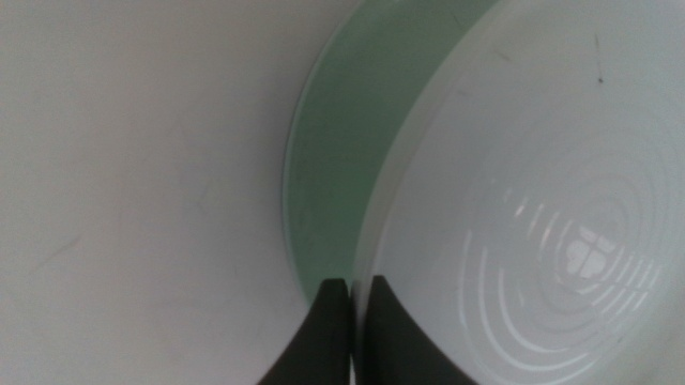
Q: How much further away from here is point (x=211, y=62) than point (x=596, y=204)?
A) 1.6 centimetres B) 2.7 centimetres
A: B
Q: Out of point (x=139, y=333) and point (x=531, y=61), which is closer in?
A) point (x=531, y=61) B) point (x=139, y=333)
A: A
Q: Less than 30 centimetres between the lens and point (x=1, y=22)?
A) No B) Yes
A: B
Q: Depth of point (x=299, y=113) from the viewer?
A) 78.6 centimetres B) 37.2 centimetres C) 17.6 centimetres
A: C
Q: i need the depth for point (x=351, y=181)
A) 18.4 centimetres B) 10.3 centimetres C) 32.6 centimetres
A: A
